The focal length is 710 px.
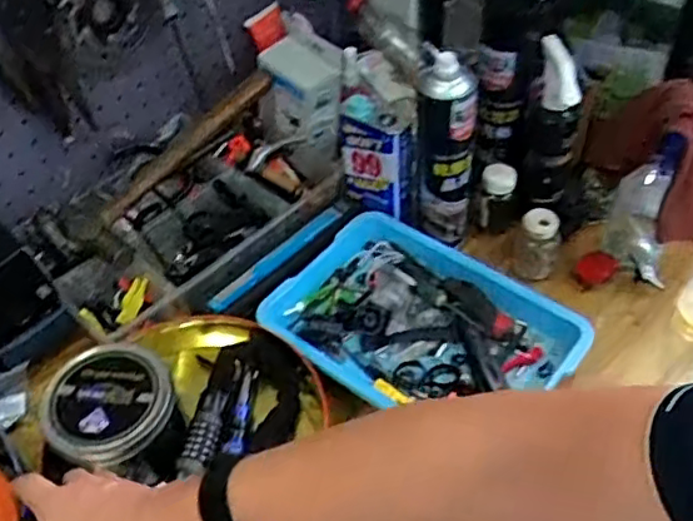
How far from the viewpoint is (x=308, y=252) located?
2.906ft

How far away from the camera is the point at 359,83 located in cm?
100.8

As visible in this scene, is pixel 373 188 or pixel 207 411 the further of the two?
pixel 373 188

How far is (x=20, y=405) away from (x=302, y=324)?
1.059ft

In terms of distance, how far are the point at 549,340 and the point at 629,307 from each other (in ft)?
0.486

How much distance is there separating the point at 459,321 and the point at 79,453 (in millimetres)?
422

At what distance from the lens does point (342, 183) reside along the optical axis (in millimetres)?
932

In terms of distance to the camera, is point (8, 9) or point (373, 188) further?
point (373, 188)

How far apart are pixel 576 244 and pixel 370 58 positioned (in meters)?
0.378

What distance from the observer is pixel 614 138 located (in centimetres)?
82.1

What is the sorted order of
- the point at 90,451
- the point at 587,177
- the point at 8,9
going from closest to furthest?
the point at 90,451 < the point at 8,9 < the point at 587,177

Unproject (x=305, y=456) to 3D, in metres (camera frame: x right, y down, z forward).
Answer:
(-0.023, 0.113, 0.408)

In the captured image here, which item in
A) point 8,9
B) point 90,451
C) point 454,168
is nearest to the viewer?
point 90,451

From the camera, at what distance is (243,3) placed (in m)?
0.944

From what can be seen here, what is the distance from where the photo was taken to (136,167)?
957 mm

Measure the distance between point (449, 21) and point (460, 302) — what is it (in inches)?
24.93

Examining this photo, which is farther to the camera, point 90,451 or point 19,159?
point 19,159

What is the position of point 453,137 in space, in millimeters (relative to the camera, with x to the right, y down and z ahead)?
(119, -137, 788)

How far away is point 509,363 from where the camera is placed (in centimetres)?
79.8

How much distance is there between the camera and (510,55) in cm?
82.1

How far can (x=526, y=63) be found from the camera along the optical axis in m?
0.843

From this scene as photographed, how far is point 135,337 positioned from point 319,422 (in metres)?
0.226

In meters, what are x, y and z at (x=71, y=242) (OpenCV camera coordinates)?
(-0.322, -0.021, 0.831)
